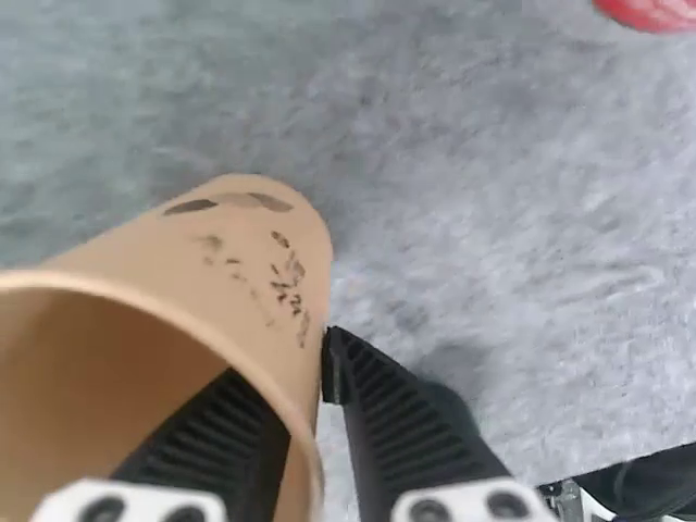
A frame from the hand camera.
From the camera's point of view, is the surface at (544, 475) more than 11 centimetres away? yes
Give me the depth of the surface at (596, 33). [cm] 15.8 centimetres
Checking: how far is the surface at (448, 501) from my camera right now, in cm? 7.3 centimetres
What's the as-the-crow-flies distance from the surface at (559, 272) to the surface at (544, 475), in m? 0.101 metres
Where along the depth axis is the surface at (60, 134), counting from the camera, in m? 0.152 metres
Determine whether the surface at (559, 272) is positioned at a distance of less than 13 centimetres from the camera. no
